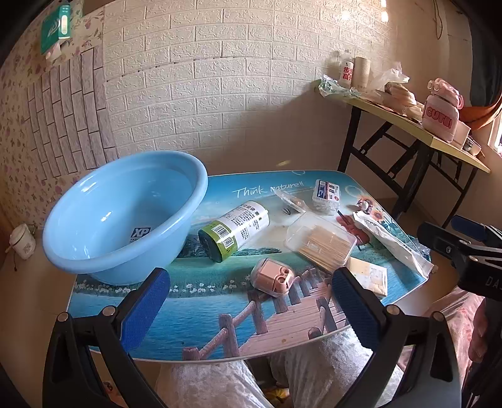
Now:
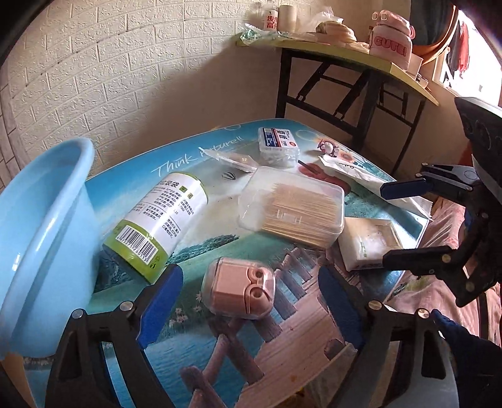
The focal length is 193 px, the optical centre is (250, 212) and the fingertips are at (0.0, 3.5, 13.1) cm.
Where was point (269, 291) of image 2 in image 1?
[288, 283]
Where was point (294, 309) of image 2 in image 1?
[299, 301]
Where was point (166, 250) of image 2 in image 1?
[238, 245]
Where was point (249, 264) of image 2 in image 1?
[283, 265]
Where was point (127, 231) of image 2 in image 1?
[219, 227]
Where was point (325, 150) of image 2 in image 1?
[361, 207]
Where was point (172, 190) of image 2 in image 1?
[250, 212]
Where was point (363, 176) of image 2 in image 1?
[380, 233]
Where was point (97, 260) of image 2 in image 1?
[186, 238]
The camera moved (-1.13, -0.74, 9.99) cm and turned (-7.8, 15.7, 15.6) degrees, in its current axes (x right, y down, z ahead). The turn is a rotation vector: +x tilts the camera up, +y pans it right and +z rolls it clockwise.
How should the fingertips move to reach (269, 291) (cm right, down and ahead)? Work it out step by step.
Same point in image 1: (288, 283)
Lens distortion: small
Corrected for the turn = (288, 283) rotated by (7.8, -15.7, -15.6) degrees = (248, 248)
Parallax in y = 248 - 291 = -43 px
Pixels from centre = 248 - 212 = 36 px
Depth = (focal length · move down - pixels from centre · move ahead) / parallax = (193 · (-0.74) - 36 · 9.99) / (-43) = (-142.82 - 359.64) / (-43) = -502.46 / (-43) = 11.7 cm
Right of the camera ≈ 1.2 cm
Down from the camera ≈ 5.1 cm
From the fingertips = (right, down, depth) - fingertips = (1.2, 5.1, 11.7) - (0.0, 3.5, 13.1) = (1.2, 1.6, -1.4) cm
Is that point where the fingertips would close? maybe
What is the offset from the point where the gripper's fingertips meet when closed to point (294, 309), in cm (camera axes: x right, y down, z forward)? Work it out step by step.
Same point in image 1: (299, 301)
Lens distortion: large, but it has little effect on this depth
Corrected for the turn = (299, 301) rotated by (7.8, -15.7, -15.6) degrees = (261, 260)
Parallax in y = 260 - 309 = -49 px
Pixels from centre = 260 - 212 = 48 px
Depth = (focal length · move down - pixels from centre · move ahead) / parallax = (193 · (-0.74) - 48 · 9.99) / (-49) = (-142.82 - 479.52) / (-49) = -622.34 / (-49) = 12.7 cm
Right of the camera ≈ 3.2 cm
Down from the camera ≈ 7.1 cm
From the fingertips = (right, down, depth) - fingertips = (3.2, 7.1, 12.7) - (0.0, 3.5, 13.1) = (3.2, 3.6, -0.4) cm
Is that point where the fingertips would close? no
